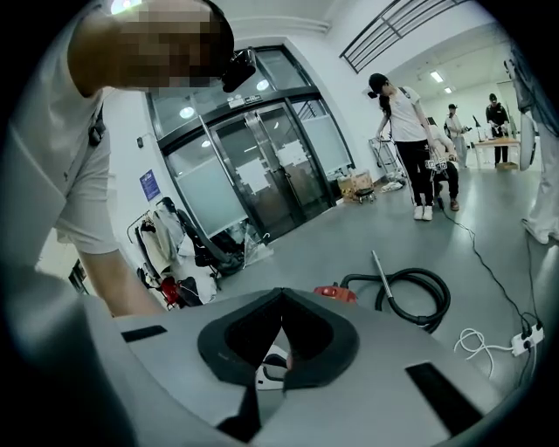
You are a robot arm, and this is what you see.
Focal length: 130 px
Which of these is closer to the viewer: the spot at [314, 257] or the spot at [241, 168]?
the spot at [314, 257]

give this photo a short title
gripper's view of a busy workroom

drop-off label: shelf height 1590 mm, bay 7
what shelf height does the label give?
1590 mm

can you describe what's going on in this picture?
it's a fisheye view of a bright indoor room with white walls and a grey floor, seen from just behind a dark gripper. a person in a white top leans in close on the left, and a few other people are standing or crouching further back. there are glass doors, hanging clothes, and some hoses and cables on the floor.

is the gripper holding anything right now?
no, it doesn't look like it's gripping anything

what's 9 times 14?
126

